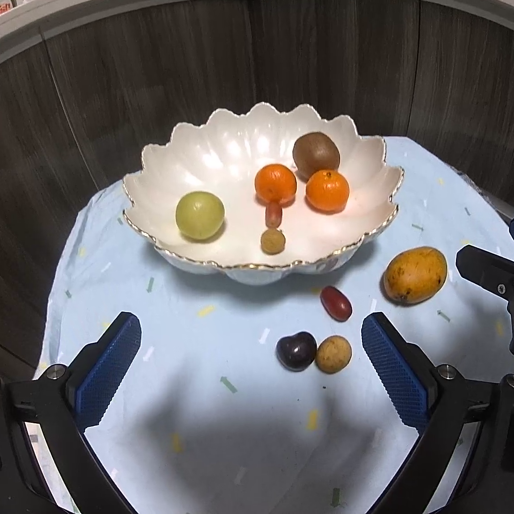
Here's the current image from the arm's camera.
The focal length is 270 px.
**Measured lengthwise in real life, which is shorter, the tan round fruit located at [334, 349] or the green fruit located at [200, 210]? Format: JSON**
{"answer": "tan round fruit"}

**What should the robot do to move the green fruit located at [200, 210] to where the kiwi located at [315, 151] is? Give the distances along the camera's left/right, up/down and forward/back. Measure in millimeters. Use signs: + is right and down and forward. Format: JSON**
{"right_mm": 119, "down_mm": -72, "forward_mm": 47}

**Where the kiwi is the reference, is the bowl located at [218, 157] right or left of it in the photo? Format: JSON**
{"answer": "left"}

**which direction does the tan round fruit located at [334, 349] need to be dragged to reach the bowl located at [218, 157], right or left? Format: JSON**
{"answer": "left"}

